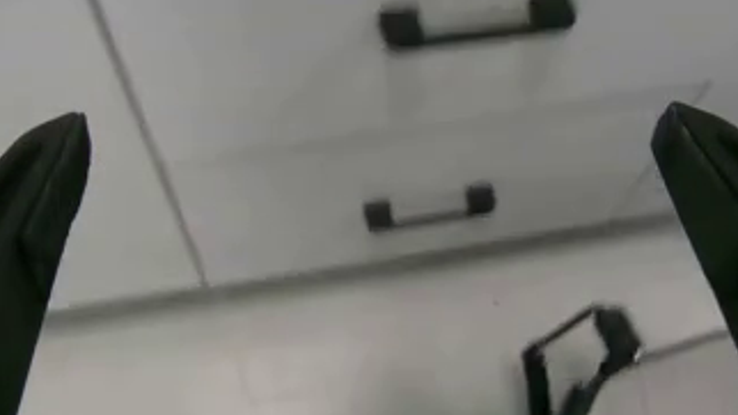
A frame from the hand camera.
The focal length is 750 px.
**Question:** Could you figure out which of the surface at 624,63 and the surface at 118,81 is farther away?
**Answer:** the surface at 624,63

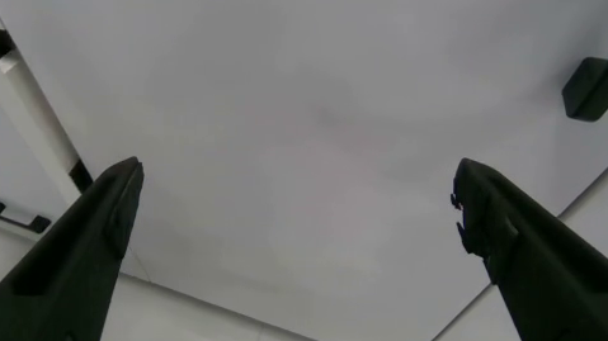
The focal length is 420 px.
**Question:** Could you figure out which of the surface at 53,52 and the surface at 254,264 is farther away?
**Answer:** the surface at 254,264

